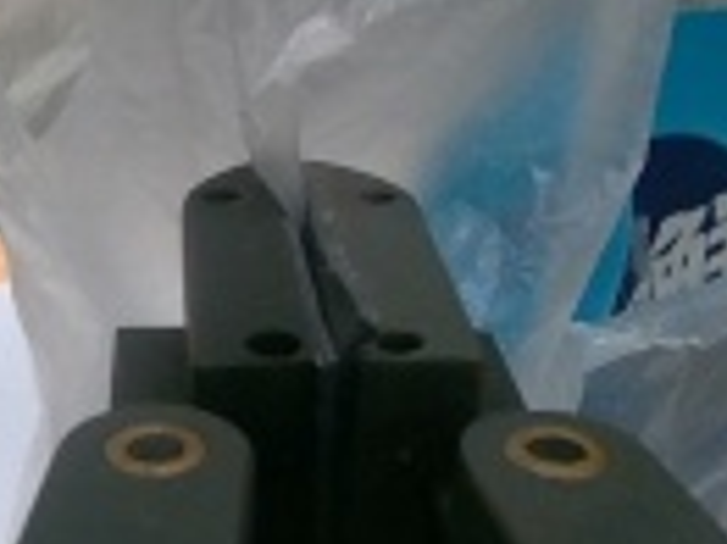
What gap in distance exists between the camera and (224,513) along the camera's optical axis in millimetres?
70

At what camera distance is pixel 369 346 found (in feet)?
0.287

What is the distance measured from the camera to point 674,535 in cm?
7.1

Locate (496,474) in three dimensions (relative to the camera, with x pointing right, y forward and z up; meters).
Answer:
(0.008, 0.076, -0.013)

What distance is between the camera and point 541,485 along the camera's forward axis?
0.247 feet

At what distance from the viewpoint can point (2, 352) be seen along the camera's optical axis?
490 mm

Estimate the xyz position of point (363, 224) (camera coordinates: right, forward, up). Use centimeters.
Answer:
(0.0, 10.9, 0.4)

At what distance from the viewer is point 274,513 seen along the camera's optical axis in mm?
89

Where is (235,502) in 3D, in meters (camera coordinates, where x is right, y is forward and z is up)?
(-0.008, 0.072, -0.014)

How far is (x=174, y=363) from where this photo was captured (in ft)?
0.307

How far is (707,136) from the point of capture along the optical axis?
0.217m

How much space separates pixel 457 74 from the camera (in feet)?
0.441
